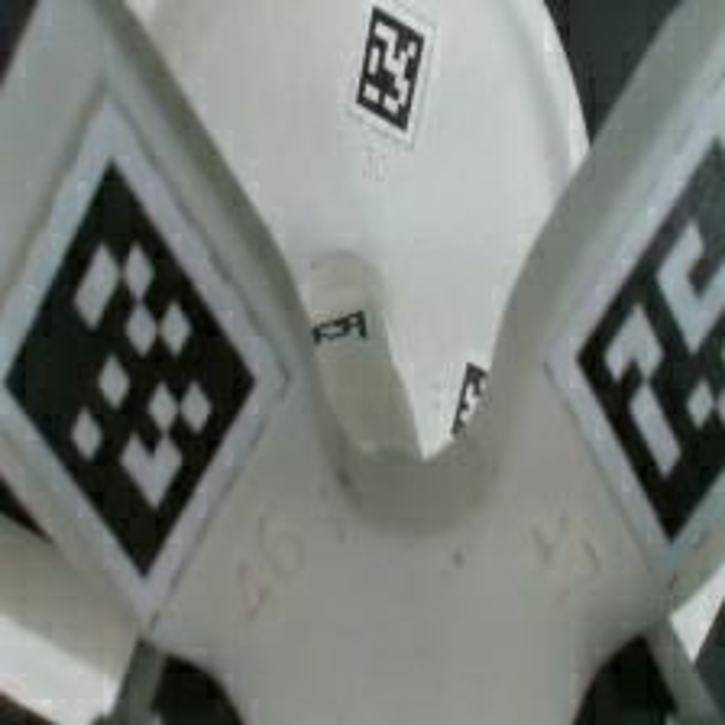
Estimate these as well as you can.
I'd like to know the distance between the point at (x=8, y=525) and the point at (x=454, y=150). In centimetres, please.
20.7
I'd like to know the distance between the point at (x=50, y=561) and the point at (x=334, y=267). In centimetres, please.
14.5
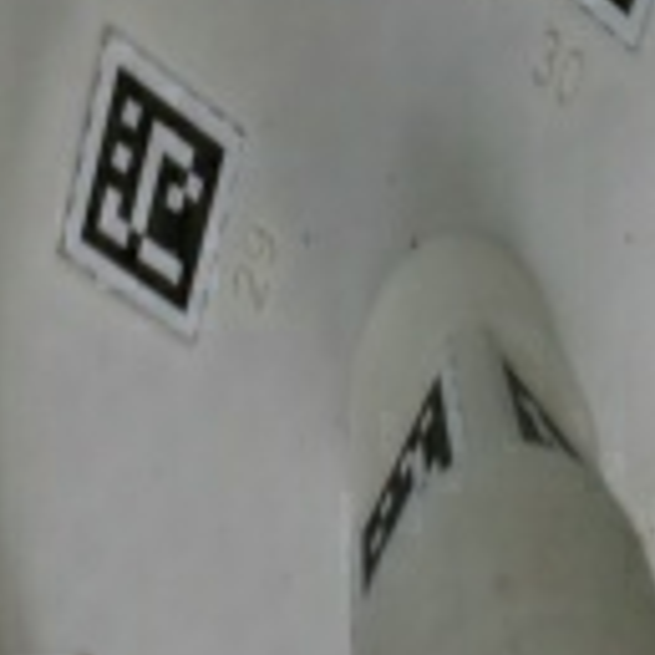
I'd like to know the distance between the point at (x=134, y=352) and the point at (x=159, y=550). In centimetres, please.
2.4
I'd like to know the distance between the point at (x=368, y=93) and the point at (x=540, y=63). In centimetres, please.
3.2
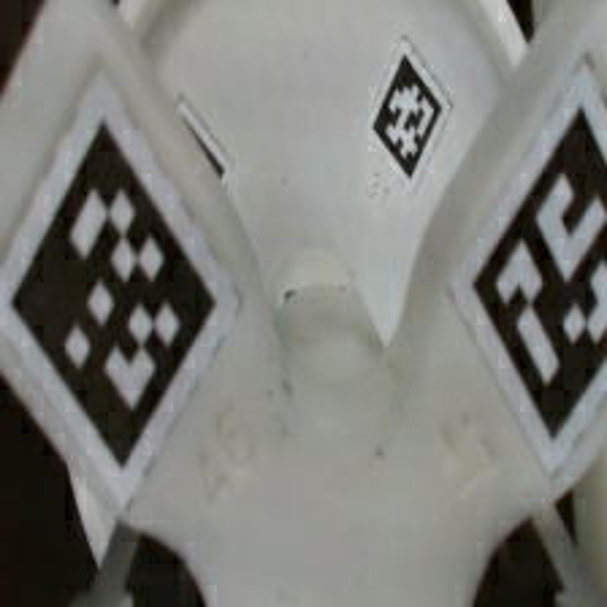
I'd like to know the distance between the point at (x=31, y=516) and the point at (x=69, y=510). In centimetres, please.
1.7
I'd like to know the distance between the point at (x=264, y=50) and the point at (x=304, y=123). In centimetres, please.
2.3
